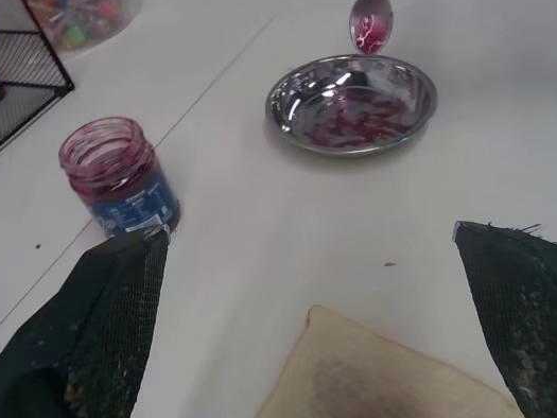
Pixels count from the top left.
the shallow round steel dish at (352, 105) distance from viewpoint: 373 millimeters
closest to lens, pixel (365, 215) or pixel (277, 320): pixel (277, 320)
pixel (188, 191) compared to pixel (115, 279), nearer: pixel (115, 279)
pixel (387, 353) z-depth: 216 millimeters
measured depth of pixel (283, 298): 258 millimeters
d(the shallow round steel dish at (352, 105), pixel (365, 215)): 126 millimeters
